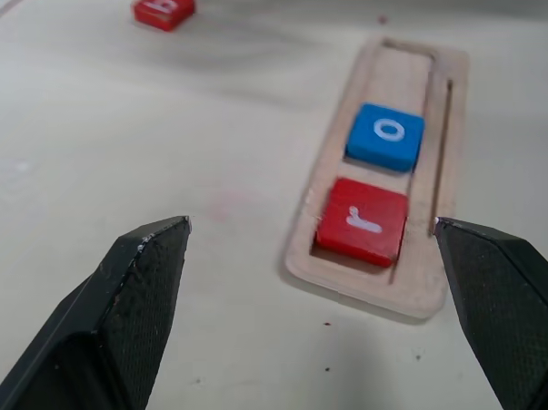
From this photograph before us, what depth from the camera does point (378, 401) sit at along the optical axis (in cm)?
10.4

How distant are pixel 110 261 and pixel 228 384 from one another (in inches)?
2.24

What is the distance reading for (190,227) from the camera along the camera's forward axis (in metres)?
0.101

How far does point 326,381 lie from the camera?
0.107 meters

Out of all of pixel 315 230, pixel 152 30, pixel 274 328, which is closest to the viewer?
pixel 274 328

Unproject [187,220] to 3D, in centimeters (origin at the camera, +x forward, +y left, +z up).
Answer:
(10.1, 2.4, -0.5)

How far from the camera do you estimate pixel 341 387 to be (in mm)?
106

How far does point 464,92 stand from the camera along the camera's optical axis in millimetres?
186

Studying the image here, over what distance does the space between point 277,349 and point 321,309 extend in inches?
0.78

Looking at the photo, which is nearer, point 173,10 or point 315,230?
point 315,230

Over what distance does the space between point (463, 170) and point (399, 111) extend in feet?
0.133

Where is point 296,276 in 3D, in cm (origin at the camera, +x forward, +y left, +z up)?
(12.6, -0.8, -2.5)

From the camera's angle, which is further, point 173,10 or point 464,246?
point 173,10

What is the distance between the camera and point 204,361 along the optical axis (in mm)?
107

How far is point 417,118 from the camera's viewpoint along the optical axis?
0.167 metres

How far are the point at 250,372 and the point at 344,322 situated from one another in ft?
0.113

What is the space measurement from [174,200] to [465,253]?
104mm

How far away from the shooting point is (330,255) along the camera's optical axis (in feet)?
0.437

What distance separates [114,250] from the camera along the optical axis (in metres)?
0.073

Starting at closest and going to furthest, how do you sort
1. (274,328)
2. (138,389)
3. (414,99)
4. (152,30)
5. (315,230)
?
1. (138,389)
2. (274,328)
3. (315,230)
4. (414,99)
5. (152,30)

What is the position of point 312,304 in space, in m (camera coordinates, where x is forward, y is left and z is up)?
(0.121, -0.013, -0.034)

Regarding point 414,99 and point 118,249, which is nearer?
point 118,249

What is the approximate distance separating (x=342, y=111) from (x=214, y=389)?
0.133 meters
